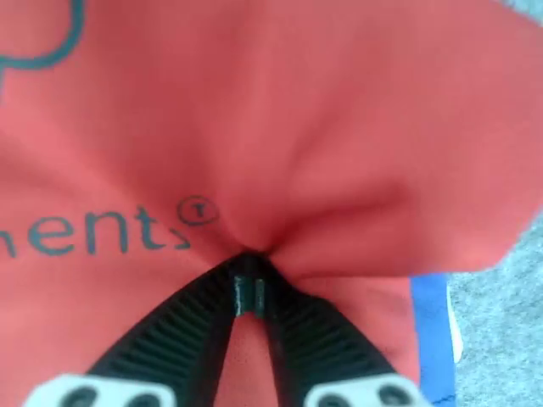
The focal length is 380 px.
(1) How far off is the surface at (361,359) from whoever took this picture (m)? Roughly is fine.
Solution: About 0.09 m from the camera.
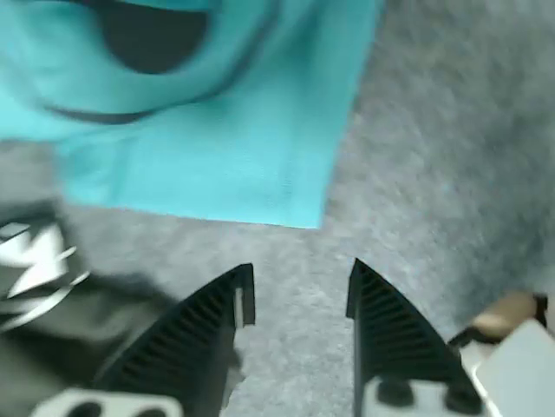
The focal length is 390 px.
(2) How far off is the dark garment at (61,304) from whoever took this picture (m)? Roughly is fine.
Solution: About 0.18 m from the camera.
